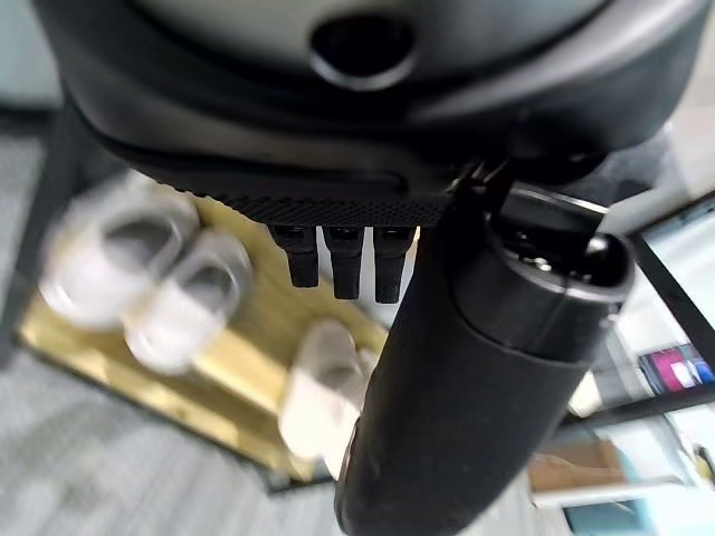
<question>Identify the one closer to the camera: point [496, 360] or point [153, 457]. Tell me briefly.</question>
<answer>Point [496, 360], by the look of it.</answer>
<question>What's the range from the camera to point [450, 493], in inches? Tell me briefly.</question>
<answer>It's about 3.2 in away.</answer>
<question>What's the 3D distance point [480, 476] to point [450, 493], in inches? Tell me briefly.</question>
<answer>Just about 0.4 in.</answer>
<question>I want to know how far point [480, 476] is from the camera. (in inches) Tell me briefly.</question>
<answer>Roughly 3.0 in.</answer>
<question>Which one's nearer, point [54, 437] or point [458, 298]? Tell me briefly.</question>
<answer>Point [458, 298] is nearer.</answer>
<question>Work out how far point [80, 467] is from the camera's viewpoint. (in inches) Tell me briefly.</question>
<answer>Looks like 19.2 in.</answer>
